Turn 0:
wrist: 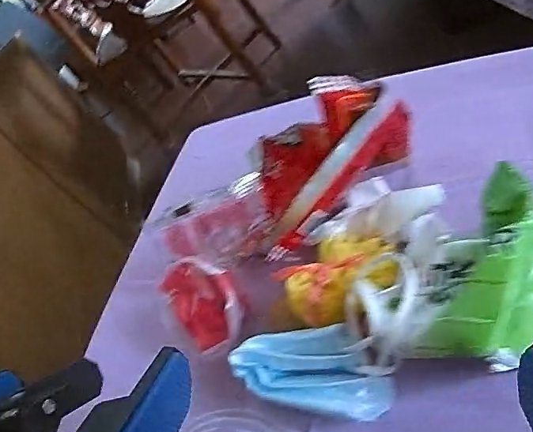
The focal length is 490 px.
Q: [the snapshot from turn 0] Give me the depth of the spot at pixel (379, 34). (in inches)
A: approximately 54.9 inches
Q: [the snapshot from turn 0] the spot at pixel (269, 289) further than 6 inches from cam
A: yes
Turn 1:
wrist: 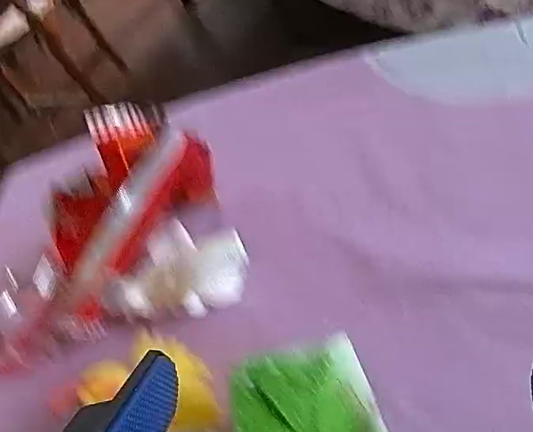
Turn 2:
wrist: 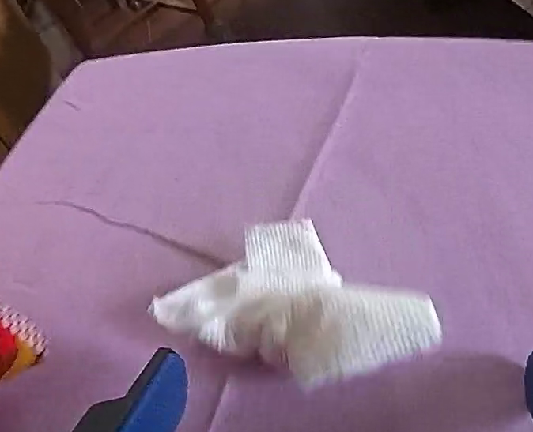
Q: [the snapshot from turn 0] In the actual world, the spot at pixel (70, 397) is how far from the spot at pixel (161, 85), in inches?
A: approximately 81.3 inches
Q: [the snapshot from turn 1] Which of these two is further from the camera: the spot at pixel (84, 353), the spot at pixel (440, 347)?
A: the spot at pixel (84, 353)
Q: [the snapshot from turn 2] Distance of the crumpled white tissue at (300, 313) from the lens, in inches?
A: approximately 4.4 inches
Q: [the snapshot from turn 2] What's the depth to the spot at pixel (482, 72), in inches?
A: approximately 7.0 inches
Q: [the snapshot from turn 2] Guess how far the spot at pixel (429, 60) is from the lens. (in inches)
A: approximately 7.6 inches
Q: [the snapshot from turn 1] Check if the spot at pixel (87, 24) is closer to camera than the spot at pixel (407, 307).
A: no
